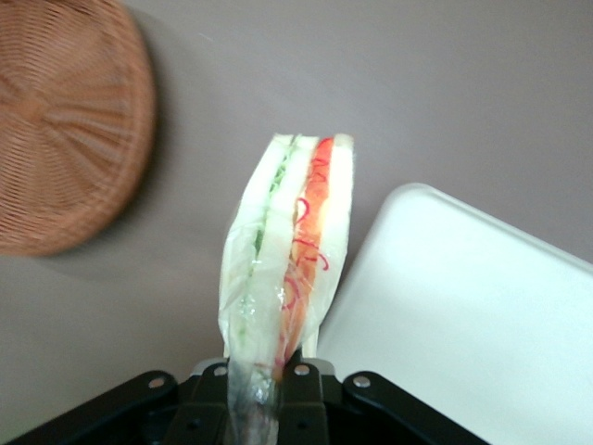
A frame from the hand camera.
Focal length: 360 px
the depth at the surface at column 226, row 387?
About 10.9cm from the camera.

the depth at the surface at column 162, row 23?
About 36.6cm from the camera.

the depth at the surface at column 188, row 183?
About 38.4cm from the camera.

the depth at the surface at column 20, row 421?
About 43.8cm from the camera.

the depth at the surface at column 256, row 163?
About 37.7cm from the camera.

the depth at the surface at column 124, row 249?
About 40.0cm from the camera.

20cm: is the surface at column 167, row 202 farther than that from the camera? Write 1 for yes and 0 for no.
1

